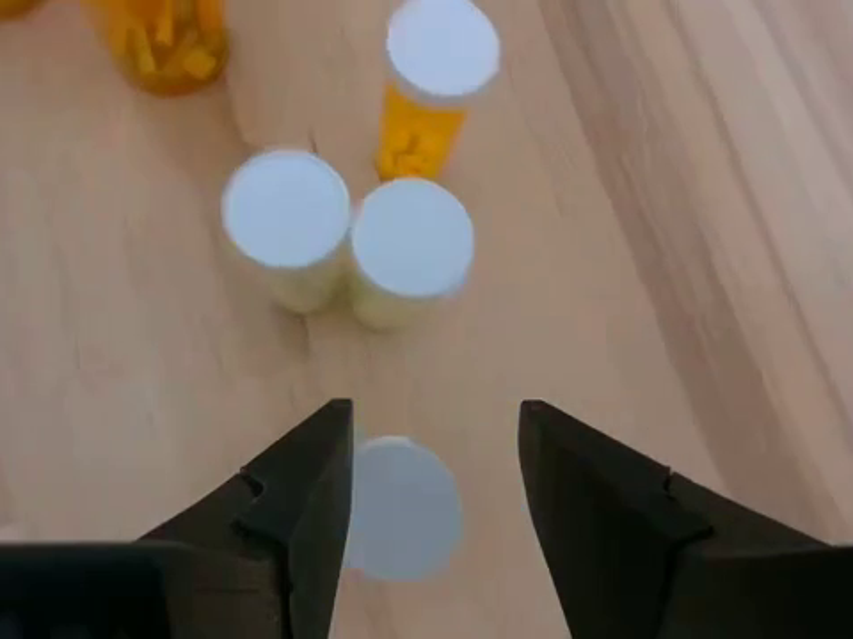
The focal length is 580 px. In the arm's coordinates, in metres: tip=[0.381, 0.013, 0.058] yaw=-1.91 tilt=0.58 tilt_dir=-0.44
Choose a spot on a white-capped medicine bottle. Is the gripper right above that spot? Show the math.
White-capped medicine bottle: pixel (402, 508)
Where the gripper would land: (409, 430)
Error right in the image ~ -0.008 m
Error up in the image ~ -0.017 m
Image right, in the arm's axes = (cos(yaw), sin(yaw)) = (cos(-1.91), sin(-1.91)) = (-0.333, -0.943)
Image up, in the arm's axes = (-sin(yaw), cos(yaw)) = (0.943, -0.333)
Move = error right * image right + error up * image up = -0.008 * (-0.333, -0.943) + (-0.017) * (0.943, -0.333) = (-0.013, 0.013) m
Goal = tip + move = (0.381, 0.013) + (-0.013, 0.013) = (0.368, 0.026) m
Distance to move = sqrt((-0.013)**2 + 0.013**2) = 0.018 m
Lined up (within 0.02 m)? 0.018 < 0.02, so yes
